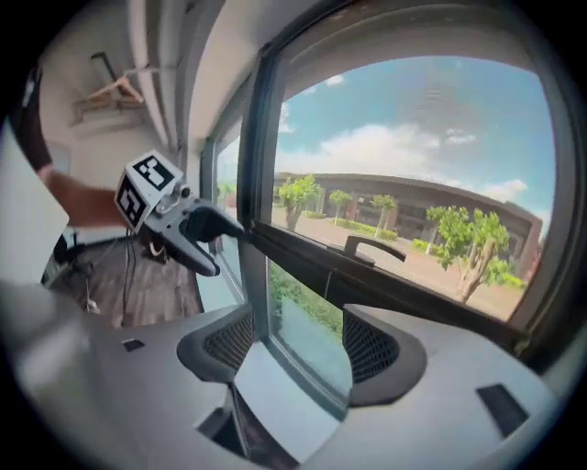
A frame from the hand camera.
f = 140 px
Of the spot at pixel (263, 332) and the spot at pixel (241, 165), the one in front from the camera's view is the spot at pixel (241, 165).
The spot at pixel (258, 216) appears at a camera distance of 19.7 inches.
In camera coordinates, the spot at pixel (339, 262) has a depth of 10.2 inches.
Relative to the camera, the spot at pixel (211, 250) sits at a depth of 78.6 inches.
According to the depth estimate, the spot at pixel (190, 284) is 54.6 inches from the camera.
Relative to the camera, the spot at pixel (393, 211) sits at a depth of 9.0 inches.
